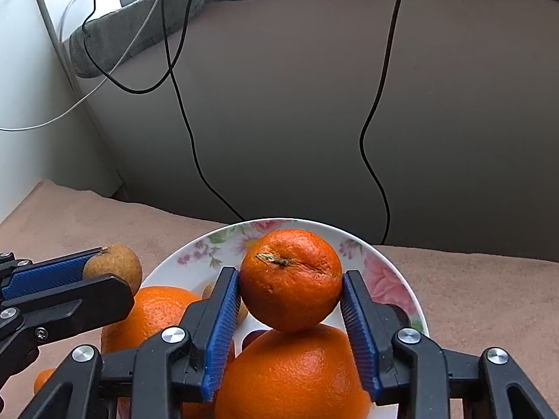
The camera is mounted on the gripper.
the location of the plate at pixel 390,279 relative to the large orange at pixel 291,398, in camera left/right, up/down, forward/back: 55 mm right, 26 mm up and 67 mm forward
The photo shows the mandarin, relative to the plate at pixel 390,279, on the left.
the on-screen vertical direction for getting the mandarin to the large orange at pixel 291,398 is down
